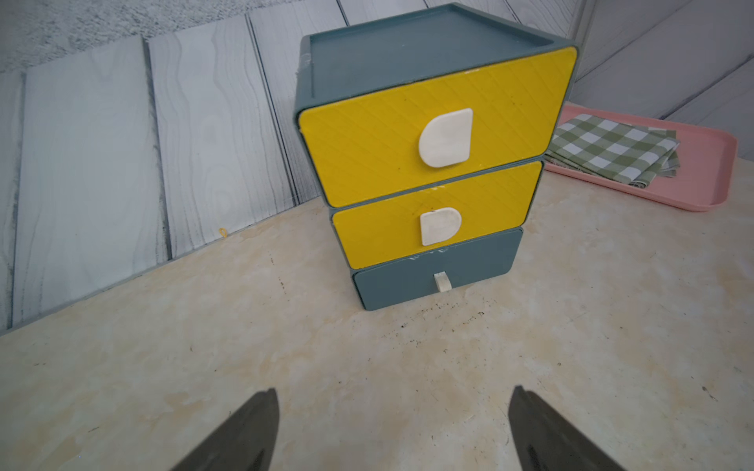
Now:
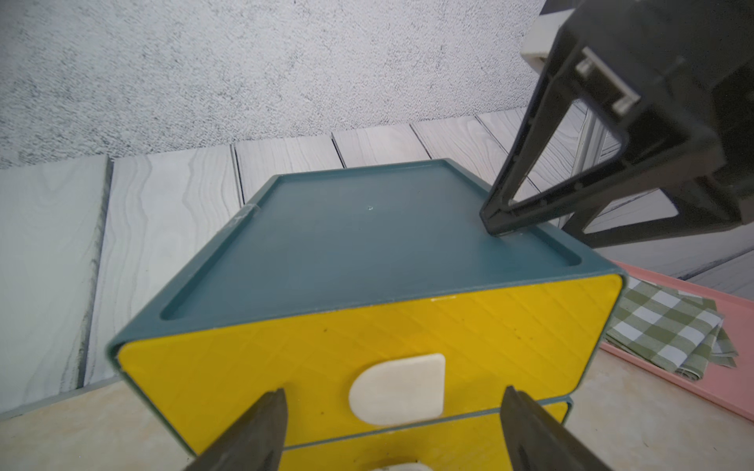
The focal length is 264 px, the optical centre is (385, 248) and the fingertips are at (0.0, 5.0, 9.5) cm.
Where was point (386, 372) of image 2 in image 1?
[440, 122]
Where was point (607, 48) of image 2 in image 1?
out of view
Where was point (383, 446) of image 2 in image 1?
[431, 200]
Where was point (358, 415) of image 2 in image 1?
[423, 158]
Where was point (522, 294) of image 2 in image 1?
[516, 67]
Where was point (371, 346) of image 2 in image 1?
[429, 113]
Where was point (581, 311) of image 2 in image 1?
[551, 79]
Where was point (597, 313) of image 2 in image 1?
[560, 80]
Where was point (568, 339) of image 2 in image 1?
[543, 104]
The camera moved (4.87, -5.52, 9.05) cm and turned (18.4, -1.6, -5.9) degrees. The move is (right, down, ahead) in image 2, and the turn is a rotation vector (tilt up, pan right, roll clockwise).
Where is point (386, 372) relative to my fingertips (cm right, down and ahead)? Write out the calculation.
Match in image 1: (440, 122)
Lens distortion: small, but non-square pixels can throw off triangulation
Estimated depth ≈ 10.1 cm
Right of the camera ≈ 0.0 cm
Down from the camera ≈ 4.4 cm
Offset = (right, down, depth) − fingertips = (0.0, 4.4, 10.1) − (0.0, 5.0, 9.5) = (0.0, -0.6, 0.6) cm
Between the fingers? maybe
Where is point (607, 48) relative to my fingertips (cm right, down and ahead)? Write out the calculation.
Match in image 1: out of view, so can't triangulate
Estimated depth ≈ 8.0 cm
Right of the camera ≈ 6.7 cm
Down from the camera ≈ -5.7 cm
Offset = (right, down, depth) − fingertips = (6.7, -5.7, 8.0) − (0.0, 5.0, 9.5) = (6.7, -10.7, -1.5) cm
Between the fingers? no
